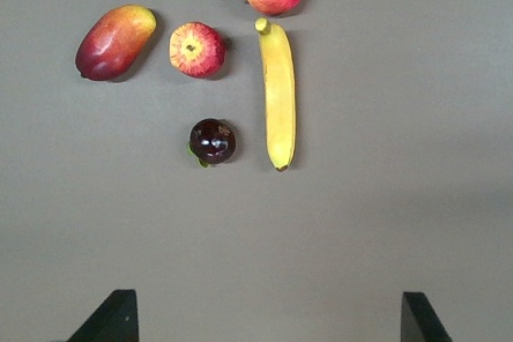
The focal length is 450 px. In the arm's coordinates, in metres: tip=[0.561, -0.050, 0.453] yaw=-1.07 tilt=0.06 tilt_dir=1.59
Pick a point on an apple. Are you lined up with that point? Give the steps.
Apple: pixel (198, 51)
Spot straight below the gripper: (308, 170)
Offset right in the image ~ -0.132 m
Offset up in the image ~ 0.157 m
Image right, in the arm's axes = (cos(yaw), sin(yaw)) = (cos(-1.07), sin(-1.07)) = (0.480, -0.877)
Image up, in the arm's axes = (-sin(yaw), cos(yaw)) = (0.877, 0.480)
Move = offset right * image right + offset up * image up = -0.132 * (0.480, -0.877) + 0.157 * (0.877, 0.480) = (0.074, 0.191) m
Target = tip + move = (0.561, -0.050) + (0.074, 0.191) = (0.635, 0.141) m
Length of the move = sqrt(0.074**2 + 0.191**2) = 0.205 m
Lined up (within 0.02 m)? 0.205 >= 0.02, so no
